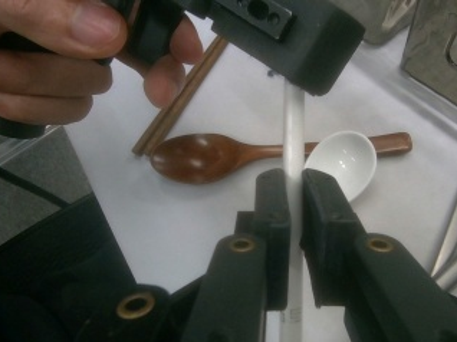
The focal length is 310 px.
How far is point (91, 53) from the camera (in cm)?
12.0
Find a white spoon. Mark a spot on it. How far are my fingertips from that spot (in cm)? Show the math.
Where the fingertips would meet: at (290, 191), depth: about 11.2 cm
White spoon: at (342, 155), depth: about 20.2 cm
Forward = object depth - fingertip depth = 20.2 - 11.2 = 9.0 cm
Right of the fingertips: about 4.1 cm
Down from the fingertips: about -1.7 cm
Total distance = sqrt(forward^2 + right^2 + down^2) = sqrt(9.0^2 + 4.1^2 + (-1.7)^2) = 10.0 cm
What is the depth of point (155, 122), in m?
0.255
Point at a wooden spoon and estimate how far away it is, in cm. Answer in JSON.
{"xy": [194, 158], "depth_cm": 21.7}
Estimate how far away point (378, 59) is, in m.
0.255
